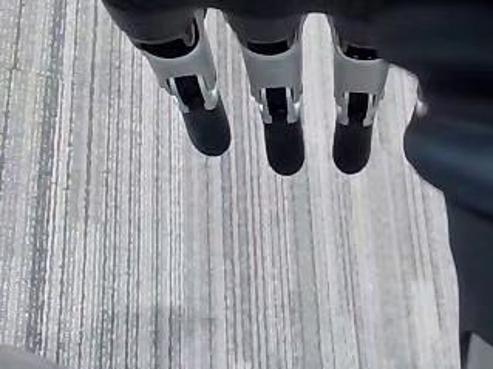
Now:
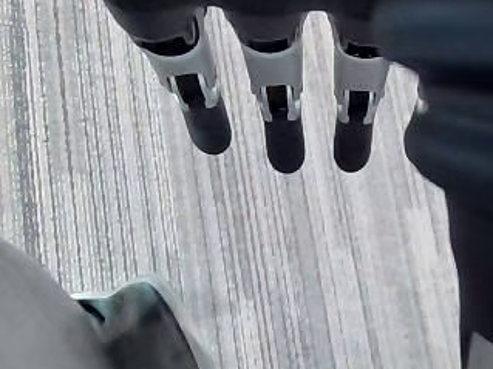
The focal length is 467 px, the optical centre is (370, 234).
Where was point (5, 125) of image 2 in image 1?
[28, 170]
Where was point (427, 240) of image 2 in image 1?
[429, 312]
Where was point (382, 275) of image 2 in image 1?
[382, 346]
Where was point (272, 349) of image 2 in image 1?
out of view
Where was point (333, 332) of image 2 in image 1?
out of view
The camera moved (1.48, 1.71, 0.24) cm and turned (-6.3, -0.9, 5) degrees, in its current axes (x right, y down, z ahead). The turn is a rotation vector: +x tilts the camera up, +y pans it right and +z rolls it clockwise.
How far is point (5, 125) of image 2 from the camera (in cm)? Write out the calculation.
Match in image 1: (28, 170)
Lens distortion: small
With the camera's turn undone = (28, 170) rotated by (6.3, 0.9, -5) degrees = (27, 148)
Shift in y = 148 - 125 = 23 px
Pixels from centre = 148 - 234 = -86 px
Depth = (focal length × move down - pixels from centre × move ahead) / shift = (467 × 1.71 - (-86) × 0.24) / 23 = (798.57 - (-20.64)) / 23 = 819.21 / 23 = 35.6 cm
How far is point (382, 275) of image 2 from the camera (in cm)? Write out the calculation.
Match in image 1: (382, 346)
Lens distortion: small
With the camera's turn undone = (382, 346) rotated by (6.3, 0.9, -5) degrees = (396, 291)
Shift in y = 291 - 275 = 16 px
Pixels from centre = 291 - 234 = 57 px
Depth = (focal length × move down - pixels from centre × move ahead) / shift = (467 × 1.71 - 57 × 0.24) / 16 = (798.57 - 13.68) / 16 = 784.89 / 16 = 49.1 cm
